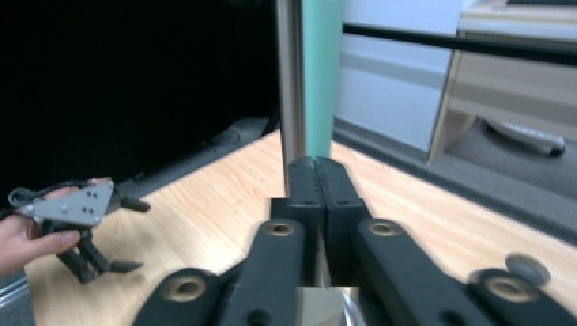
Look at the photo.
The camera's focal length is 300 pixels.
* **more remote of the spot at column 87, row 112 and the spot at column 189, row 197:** spot at column 87, row 112
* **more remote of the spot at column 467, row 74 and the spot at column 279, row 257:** spot at column 467, row 74
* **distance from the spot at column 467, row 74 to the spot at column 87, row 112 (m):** 1.66
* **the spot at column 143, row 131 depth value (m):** 1.47
